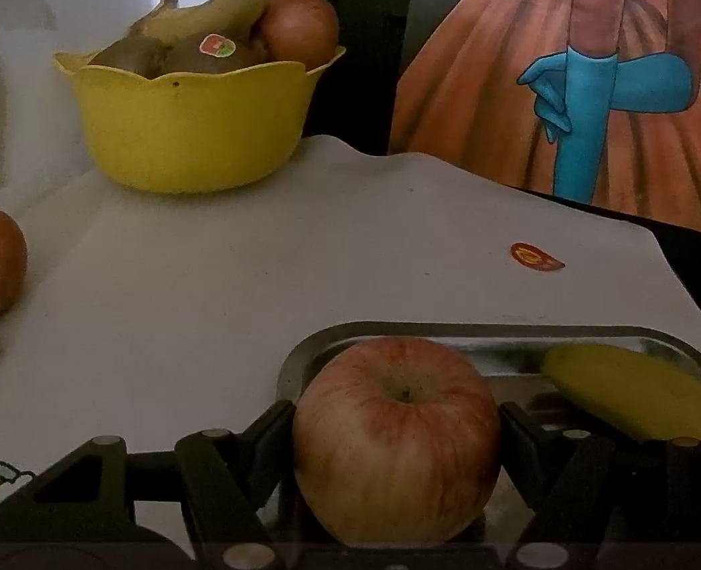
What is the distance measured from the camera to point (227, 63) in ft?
0.886

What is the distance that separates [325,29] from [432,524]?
30.8 centimetres

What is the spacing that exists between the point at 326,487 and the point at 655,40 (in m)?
0.689

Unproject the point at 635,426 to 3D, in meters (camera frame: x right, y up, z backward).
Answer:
(0.107, -0.054, -0.163)

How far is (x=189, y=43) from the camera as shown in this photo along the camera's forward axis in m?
0.272

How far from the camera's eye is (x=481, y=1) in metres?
0.552

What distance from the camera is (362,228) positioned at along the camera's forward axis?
13.01 inches

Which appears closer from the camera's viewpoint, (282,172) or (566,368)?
(566,368)

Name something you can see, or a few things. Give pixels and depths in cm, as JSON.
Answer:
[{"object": "small orange sticker", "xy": [534, 257], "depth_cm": 32.4}, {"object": "metal tray", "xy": [525, 333], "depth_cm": 22.1}, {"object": "red-yellow apple", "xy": [397, 439], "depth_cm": 11.7}, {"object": "yellow bowl", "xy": [191, 124], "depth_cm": 28.4}]

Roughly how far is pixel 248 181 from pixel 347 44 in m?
0.377

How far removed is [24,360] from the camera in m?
0.195

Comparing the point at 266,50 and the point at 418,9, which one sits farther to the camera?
the point at 418,9

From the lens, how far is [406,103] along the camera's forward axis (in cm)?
64.9

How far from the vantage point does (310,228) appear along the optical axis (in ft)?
1.057

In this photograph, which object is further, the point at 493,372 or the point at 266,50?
the point at 266,50

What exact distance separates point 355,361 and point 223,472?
0.210 feet

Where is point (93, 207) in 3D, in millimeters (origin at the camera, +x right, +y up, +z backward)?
(-184, 55, -322)

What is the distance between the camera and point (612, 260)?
0.339 metres
